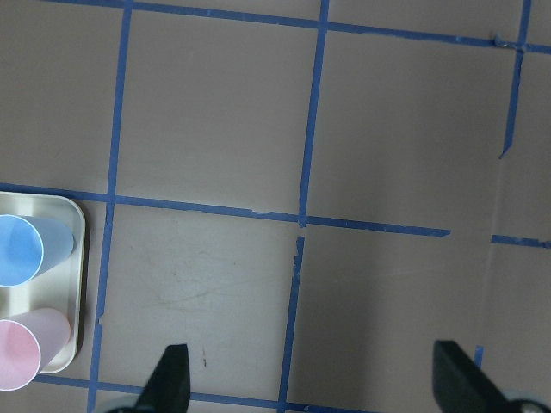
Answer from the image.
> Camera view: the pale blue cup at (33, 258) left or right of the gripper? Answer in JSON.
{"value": "left"}
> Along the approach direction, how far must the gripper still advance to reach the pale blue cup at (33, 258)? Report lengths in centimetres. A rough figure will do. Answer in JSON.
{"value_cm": 32}
